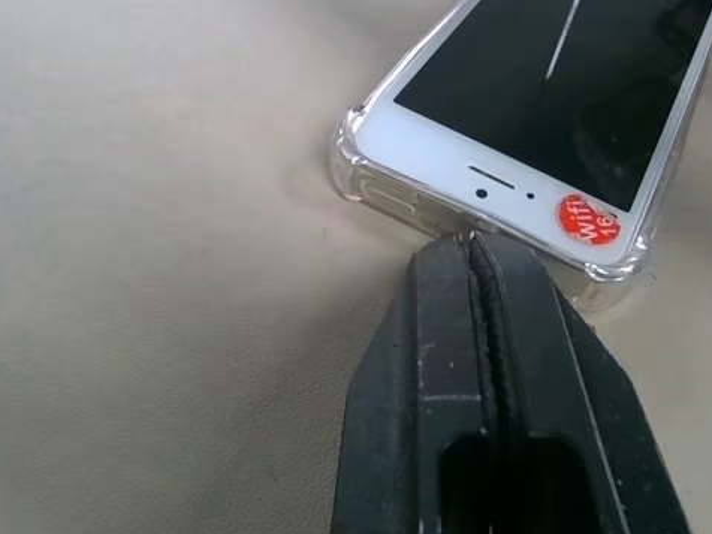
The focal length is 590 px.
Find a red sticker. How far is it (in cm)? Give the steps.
Location: (585, 223)
Edge pixels: (560, 206), (614, 240)
Apparent span = √((614 − 560)² + (240 − 206)²) = 64 px
Physical span ≈ 1.1 cm
Depth = focal length × physical span ÷ apparent span = 590 × 1.1 ÷ 64 = 10.1 cm
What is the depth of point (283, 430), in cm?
8.3
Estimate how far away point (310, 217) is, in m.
0.10
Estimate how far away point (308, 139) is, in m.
0.12
